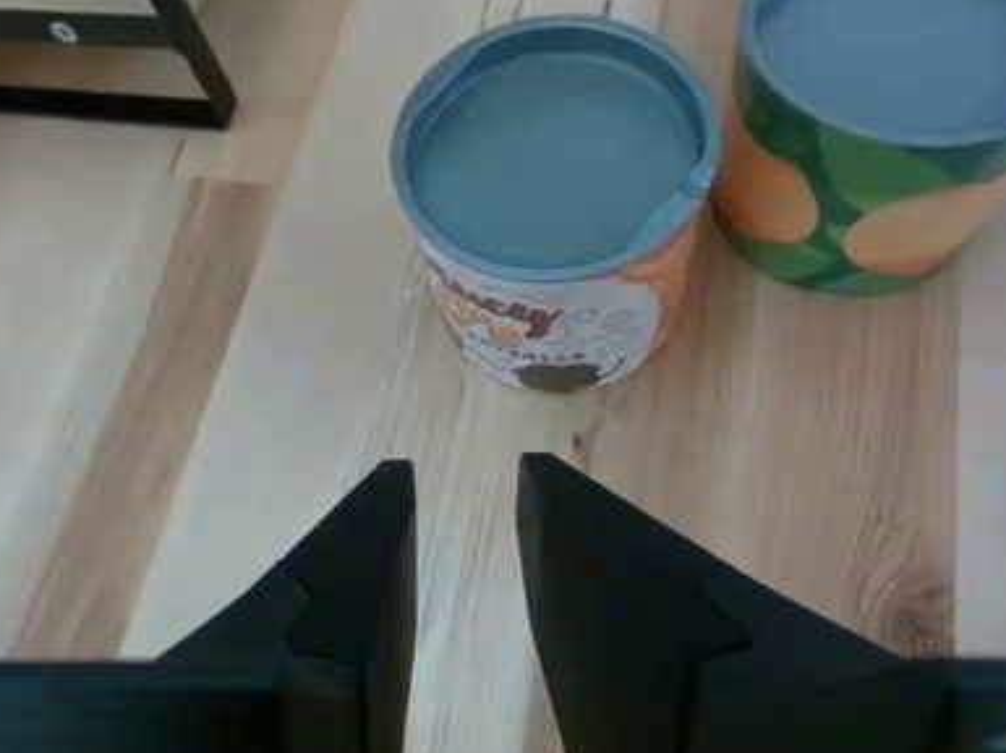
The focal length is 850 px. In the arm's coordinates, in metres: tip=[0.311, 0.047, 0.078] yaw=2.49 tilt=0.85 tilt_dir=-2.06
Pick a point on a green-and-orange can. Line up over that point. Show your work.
Green-and-orange can: at (926, 27)
Where the gripper would land: (508, 618)
Gap right in the image: about 0.096 m
Gap up in the image: about 0.102 m
Image right, in the arm's axes = (cos(yaw), sin(yaw)) = (cos(2.49), sin(2.49)) = (-0.795, 0.606)
Image up, in the arm's axes = (-sin(yaw), cos(yaw)) = (-0.606, -0.795)
Move = gap right * image right + gap up * image up = 0.096 * (-0.795, 0.606) + 0.102 * (-0.606, -0.795) = (-0.138, -0.023) m
New position = tip + move = (0.311, 0.047) + (-0.138, -0.023) = (0.173, 0.024) m
Distance to move = sqrt((-0.138)^2 + (-0.023)^2) = 0.140 m
Lined up to begin with (within 0.02 m)? 0.140 >= 0.02, so no
